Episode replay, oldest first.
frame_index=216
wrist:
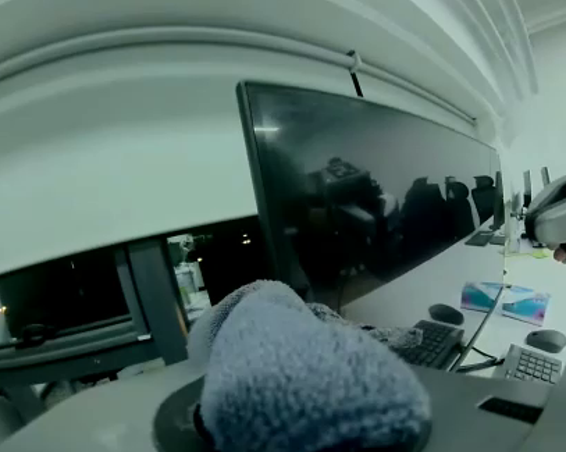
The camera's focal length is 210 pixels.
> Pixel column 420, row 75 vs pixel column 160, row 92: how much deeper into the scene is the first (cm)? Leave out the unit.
45.2
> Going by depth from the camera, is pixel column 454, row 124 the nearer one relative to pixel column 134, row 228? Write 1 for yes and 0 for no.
0
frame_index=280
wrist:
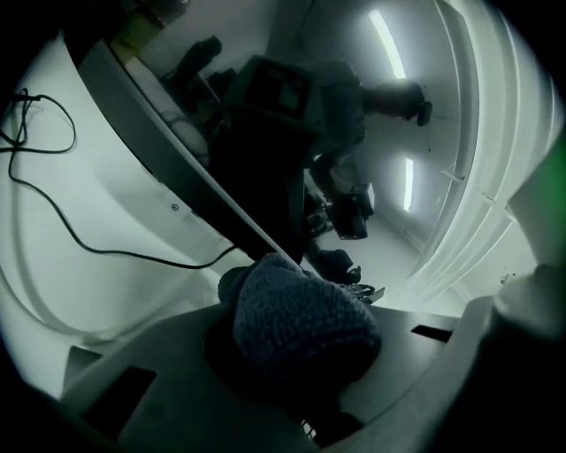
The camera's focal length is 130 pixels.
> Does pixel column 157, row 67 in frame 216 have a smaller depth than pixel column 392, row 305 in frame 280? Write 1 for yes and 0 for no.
1
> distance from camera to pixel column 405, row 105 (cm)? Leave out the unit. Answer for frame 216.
94.7
